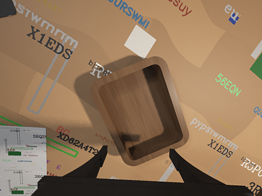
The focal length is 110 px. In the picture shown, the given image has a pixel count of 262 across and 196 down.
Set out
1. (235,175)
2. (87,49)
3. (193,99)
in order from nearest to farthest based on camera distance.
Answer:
1. (87,49)
2. (193,99)
3. (235,175)

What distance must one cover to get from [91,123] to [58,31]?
11.2 centimetres

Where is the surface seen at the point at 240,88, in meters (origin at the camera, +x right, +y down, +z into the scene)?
(0.153, -0.013, 0.158)

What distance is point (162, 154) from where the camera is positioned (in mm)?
138

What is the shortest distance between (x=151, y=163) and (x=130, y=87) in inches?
4.56

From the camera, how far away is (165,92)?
136 millimetres

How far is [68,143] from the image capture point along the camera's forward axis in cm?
14.8

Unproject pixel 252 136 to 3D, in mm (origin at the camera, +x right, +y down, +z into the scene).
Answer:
(189, 60, 175)

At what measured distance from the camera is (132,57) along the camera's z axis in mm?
136

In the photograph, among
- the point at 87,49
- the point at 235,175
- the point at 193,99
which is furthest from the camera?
the point at 235,175

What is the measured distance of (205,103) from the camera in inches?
6.16

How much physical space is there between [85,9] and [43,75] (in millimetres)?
86

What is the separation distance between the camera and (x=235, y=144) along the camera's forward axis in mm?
174

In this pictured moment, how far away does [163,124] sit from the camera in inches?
6.01

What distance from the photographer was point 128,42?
133mm

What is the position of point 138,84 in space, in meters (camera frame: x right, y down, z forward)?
(0.010, -0.017, 0.140)

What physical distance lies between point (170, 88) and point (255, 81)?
13.6 centimetres

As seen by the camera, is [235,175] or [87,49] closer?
[87,49]

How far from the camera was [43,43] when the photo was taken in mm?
124

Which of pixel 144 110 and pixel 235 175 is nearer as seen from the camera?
pixel 144 110

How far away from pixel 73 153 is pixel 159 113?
126mm

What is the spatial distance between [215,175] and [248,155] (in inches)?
2.45
